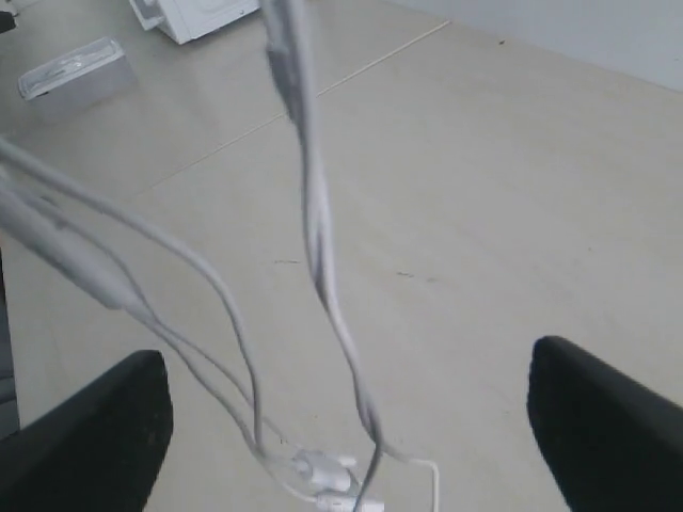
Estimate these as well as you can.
Judging by eye, the white box at pixel (93, 72) is 92 centimeters from the camera.
The estimate for the length of the white box at pixel (93, 72) is 18 centimeters.
